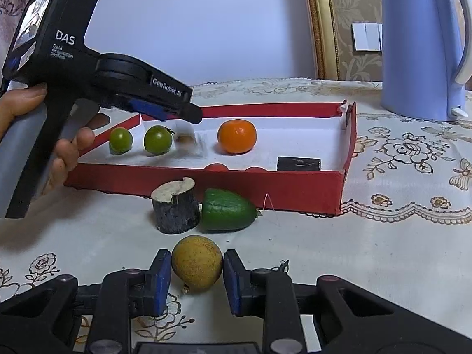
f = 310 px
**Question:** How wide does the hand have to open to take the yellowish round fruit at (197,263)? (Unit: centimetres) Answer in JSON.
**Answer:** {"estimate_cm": 2.4}

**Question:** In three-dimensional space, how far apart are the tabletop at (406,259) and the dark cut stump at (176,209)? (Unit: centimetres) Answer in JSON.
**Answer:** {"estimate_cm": 16.0}

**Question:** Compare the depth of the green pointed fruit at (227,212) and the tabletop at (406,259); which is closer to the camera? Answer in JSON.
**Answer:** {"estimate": "tabletop"}

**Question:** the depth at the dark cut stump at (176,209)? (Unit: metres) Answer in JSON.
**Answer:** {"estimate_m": 0.220}

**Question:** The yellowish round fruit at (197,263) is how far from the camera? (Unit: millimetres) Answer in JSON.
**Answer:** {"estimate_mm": 138}

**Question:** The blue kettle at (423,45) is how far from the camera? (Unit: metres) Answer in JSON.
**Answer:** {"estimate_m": 0.307}

